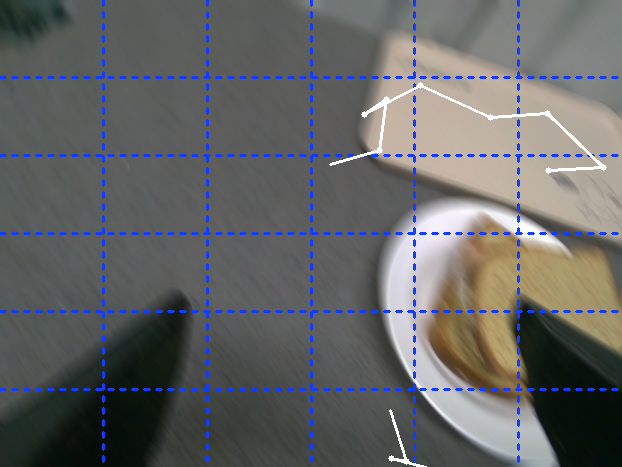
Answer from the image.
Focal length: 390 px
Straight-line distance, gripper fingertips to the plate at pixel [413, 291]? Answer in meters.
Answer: 0.245 meters
